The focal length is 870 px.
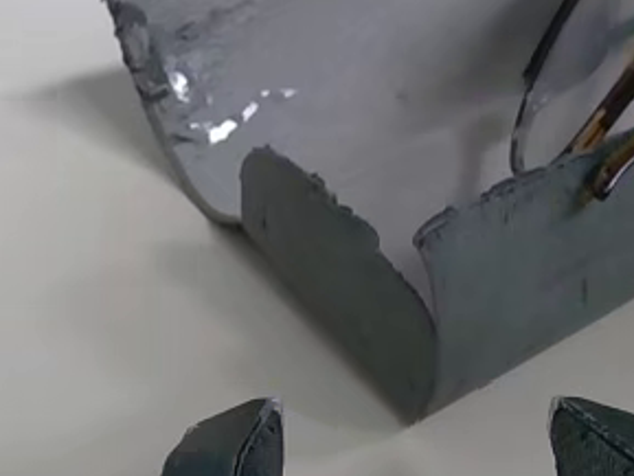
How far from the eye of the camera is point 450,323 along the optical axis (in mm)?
130

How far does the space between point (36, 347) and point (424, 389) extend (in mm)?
67

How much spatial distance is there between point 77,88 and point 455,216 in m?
0.12

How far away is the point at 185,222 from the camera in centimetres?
17.4

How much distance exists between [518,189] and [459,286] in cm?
1.7

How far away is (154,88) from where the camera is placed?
7.27 inches

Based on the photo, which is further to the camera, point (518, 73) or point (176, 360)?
point (518, 73)

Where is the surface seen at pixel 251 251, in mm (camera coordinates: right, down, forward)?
(-13, 3, 168)

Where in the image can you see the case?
(360, 38)

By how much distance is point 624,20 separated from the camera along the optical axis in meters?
0.22

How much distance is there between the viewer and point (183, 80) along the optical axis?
0.19 meters

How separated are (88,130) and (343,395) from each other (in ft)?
0.30

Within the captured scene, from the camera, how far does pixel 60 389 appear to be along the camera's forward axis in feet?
0.46

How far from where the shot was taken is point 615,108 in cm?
14.5

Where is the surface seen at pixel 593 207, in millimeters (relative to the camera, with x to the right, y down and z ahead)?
(46, -5, 143)

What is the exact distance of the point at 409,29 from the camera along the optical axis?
21.4 cm

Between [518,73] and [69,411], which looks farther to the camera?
[518,73]
